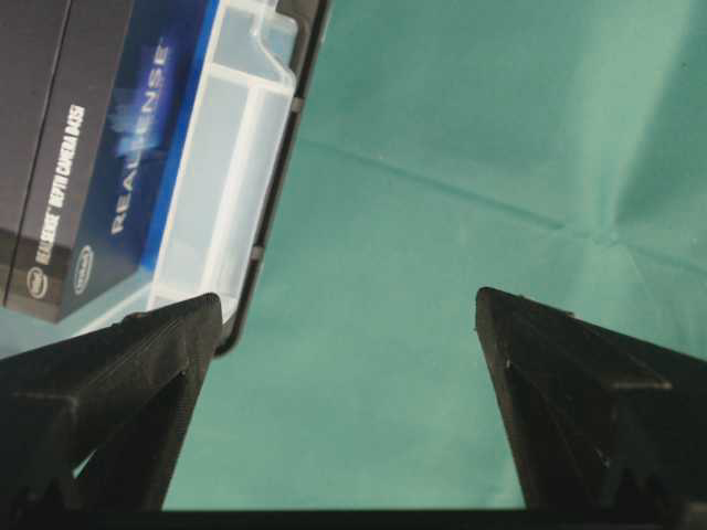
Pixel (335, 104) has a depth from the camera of 375 mm.
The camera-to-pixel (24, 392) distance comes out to 96 mm.
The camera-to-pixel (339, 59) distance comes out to 370 mm.
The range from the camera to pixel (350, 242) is 390 mm.
